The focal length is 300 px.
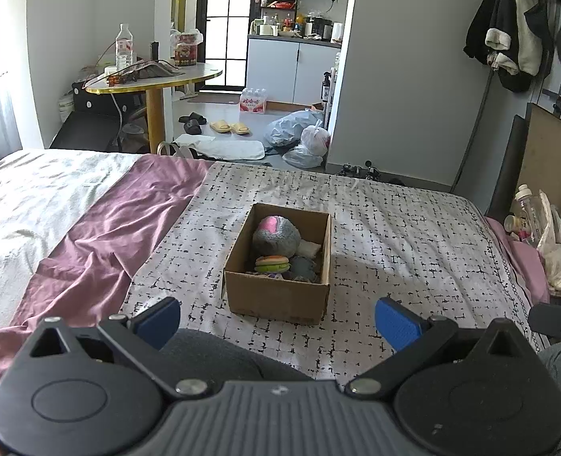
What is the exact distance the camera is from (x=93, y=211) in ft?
2.163

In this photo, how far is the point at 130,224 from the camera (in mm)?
633

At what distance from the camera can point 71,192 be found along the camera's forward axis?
71.6 cm

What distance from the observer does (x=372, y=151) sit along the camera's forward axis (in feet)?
5.749

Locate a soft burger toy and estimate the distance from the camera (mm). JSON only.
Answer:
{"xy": [272, 264], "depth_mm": 489}

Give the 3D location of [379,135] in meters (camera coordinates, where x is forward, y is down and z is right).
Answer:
(1.685, -0.563, 0.601)

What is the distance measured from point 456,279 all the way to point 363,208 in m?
0.308

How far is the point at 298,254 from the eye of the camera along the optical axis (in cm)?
56.3

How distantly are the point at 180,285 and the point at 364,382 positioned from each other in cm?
48.3

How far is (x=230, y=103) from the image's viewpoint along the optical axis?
288.9cm

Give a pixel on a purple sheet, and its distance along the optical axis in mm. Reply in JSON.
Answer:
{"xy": [95, 241], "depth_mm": 556}

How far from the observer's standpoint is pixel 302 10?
2473 mm

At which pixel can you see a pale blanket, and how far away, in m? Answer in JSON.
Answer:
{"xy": [23, 193], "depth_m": 0.690}

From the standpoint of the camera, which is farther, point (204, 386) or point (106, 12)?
point (106, 12)

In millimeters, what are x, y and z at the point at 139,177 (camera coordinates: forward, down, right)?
(800, -148, -414)

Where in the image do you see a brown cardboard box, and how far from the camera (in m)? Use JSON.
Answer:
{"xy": [279, 301], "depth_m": 0.431}

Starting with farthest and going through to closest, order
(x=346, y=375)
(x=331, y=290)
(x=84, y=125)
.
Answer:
(x=84, y=125) > (x=331, y=290) > (x=346, y=375)

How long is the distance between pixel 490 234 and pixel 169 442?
0.905 m

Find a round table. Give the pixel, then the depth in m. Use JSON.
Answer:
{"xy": [155, 83], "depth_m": 0.816}

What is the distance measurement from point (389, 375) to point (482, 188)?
182.4cm

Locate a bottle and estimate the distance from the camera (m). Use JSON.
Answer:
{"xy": [530, 217], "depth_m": 0.739}

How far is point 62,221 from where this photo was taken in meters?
0.619
